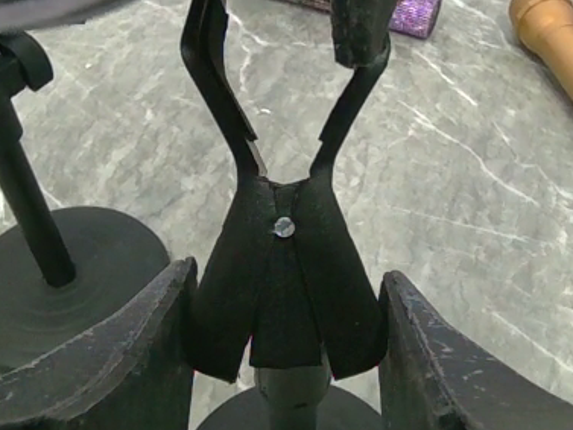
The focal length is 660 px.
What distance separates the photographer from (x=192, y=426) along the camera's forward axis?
32.2cm

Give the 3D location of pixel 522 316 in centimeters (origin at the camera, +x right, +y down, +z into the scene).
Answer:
(13.1, 5.6, 35.7)

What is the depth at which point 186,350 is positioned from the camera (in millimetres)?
128

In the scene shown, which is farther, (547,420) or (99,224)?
(99,224)

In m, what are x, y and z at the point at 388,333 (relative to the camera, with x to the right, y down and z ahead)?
(0.020, 0.023, 0.129)

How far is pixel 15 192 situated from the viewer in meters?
0.308

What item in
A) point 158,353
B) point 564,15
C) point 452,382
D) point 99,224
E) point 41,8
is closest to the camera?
point 41,8

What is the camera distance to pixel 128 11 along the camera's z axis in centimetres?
58.0

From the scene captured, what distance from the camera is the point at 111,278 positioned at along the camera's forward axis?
1.192 ft

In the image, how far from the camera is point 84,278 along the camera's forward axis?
1.189ft

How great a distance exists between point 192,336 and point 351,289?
0.032m

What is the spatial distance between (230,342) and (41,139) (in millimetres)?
386

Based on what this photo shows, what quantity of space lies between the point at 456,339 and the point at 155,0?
1.808 ft

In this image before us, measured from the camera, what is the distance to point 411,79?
0.505 meters

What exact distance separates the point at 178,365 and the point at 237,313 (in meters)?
0.014

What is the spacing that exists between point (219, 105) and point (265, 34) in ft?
1.468

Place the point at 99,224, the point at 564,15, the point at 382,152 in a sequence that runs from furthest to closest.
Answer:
the point at 564,15
the point at 382,152
the point at 99,224

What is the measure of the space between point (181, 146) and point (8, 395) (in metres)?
0.388

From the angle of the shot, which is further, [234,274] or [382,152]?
[382,152]

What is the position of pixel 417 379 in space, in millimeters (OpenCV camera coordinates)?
(20, 25, 100)

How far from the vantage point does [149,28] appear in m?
0.560

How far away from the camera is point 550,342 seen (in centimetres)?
34.6

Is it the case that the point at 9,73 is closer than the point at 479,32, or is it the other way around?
the point at 9,73
